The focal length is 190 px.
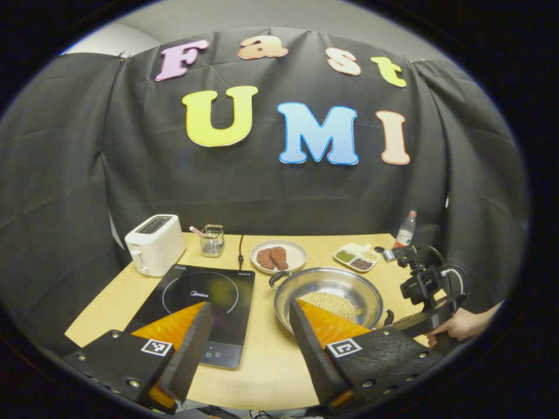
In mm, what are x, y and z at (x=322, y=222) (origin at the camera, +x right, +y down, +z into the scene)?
(225, 73, 954)

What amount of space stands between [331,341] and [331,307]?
444mm

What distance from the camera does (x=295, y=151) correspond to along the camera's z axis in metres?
0.809

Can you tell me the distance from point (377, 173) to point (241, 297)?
89.9cm

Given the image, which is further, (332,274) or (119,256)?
(119,256)

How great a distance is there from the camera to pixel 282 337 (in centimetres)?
35.2

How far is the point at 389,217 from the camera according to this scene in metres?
0.978

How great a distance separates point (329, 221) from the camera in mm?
956

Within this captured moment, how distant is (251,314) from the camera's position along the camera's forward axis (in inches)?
16.69

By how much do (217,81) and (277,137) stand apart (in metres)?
0.434

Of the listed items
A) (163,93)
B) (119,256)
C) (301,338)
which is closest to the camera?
(301,338)

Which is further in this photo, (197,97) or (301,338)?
(197,97)

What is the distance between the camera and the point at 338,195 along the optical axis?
909 mm

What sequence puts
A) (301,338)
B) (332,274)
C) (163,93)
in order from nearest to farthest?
1. (301,338)
2. (332,274)
3. (163,93)

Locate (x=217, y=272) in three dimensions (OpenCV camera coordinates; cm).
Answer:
(-18.8, 22.4, 52.3)

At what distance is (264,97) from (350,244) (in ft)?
2.784

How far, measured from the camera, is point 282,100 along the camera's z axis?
70.8cm

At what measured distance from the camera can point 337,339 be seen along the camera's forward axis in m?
0.083

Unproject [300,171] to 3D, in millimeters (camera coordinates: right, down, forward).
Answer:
(102, -198, 849)

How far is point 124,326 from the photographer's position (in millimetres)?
265

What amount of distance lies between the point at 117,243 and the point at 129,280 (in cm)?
54.6

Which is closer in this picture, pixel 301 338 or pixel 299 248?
pixel 301 338

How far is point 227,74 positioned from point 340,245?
1.060 m
